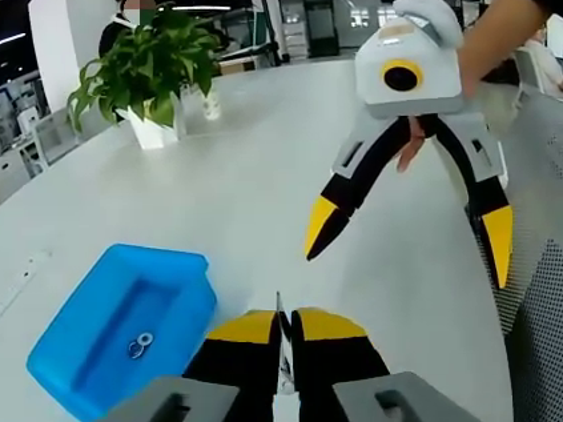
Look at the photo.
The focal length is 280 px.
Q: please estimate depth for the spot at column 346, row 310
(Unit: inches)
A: 8.6 inches
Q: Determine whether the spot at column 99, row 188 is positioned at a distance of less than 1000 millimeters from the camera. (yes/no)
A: yes
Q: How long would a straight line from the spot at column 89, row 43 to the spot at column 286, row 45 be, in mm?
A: 4159 millimeters
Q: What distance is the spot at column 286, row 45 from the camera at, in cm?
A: 520.2 centimeters
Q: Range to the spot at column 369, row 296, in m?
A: 0.226 meters
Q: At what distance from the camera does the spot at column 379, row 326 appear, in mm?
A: 199 millimeters
